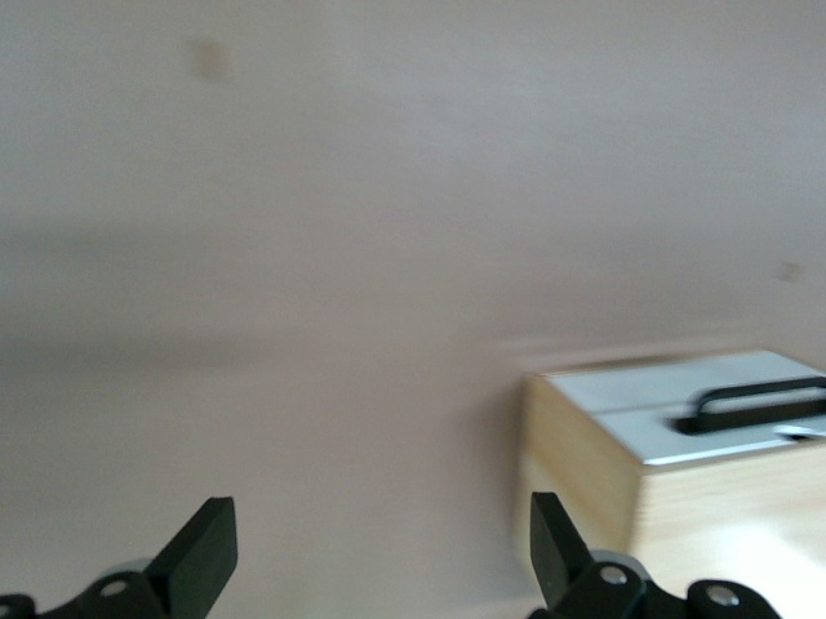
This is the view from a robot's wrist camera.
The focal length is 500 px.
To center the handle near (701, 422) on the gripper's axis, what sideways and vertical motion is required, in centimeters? It's 26.3 centimeters to the right and 5.7 centimeters down.
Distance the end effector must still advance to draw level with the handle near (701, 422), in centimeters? 27.3 centimeters from the fingertips.
